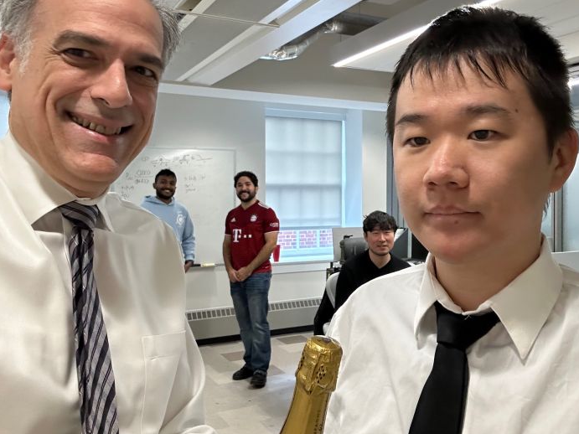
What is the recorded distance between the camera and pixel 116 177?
978 mm

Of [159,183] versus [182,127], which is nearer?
[159,183]

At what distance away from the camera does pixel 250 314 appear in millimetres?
4818

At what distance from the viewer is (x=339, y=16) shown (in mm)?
4816

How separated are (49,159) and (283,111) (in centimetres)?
631

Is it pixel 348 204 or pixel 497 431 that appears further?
pixel 348 204

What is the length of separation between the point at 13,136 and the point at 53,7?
0.24 meters

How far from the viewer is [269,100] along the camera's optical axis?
5.66 m

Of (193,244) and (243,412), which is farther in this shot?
(193,244)

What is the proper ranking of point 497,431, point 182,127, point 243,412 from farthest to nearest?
point 182,127 → point 243,412 → point 497,431

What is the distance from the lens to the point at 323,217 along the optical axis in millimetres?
7518

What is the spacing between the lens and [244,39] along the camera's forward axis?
12.7ft

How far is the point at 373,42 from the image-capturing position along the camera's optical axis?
405 cm

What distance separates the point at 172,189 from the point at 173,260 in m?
4.21

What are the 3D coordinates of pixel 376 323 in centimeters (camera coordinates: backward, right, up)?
(-97, 17, -20)

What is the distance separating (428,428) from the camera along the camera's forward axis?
78cm

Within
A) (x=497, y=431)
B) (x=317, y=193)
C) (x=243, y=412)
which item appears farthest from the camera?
(x=317, y=193)

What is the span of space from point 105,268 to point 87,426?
0.29 metres

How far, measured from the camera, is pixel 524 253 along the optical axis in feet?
2.63

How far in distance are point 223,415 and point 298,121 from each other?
4.43 metres

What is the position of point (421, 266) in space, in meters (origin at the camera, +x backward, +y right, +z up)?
(-1.06, 0.28, -0.10)

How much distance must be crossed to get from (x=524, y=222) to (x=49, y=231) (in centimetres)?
82

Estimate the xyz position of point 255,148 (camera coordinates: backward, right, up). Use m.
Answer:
(-6.66, -0.43, 0.90)
